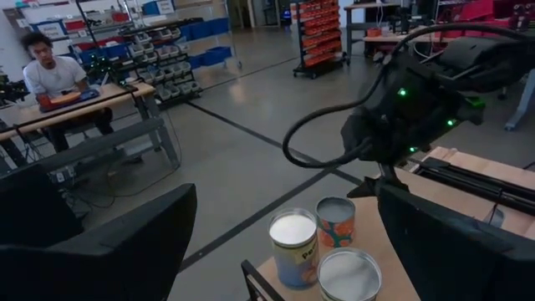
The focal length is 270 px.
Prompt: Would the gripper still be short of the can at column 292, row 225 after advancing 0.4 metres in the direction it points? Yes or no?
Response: no

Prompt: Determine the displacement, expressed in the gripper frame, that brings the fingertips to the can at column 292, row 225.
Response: right by 0.022 metres, then down by 0.164 metres, then forward by 0.218 metres

